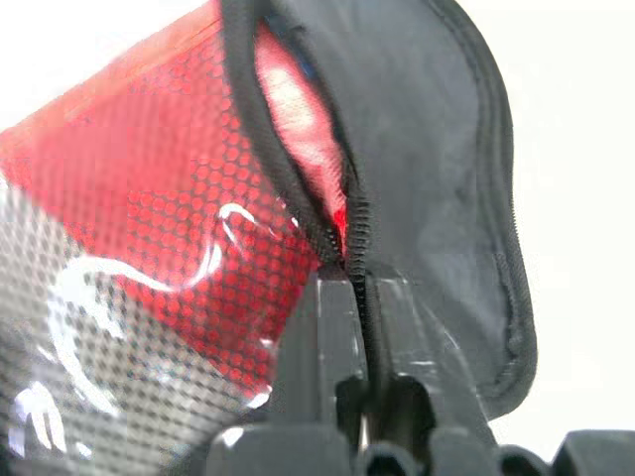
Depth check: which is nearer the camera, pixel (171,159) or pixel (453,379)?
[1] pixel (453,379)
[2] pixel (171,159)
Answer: 1
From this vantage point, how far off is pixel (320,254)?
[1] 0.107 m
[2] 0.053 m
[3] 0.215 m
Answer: 1
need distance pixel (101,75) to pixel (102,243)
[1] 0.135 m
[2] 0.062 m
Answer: 2
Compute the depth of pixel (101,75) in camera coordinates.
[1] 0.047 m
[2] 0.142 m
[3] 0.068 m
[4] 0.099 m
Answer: 2
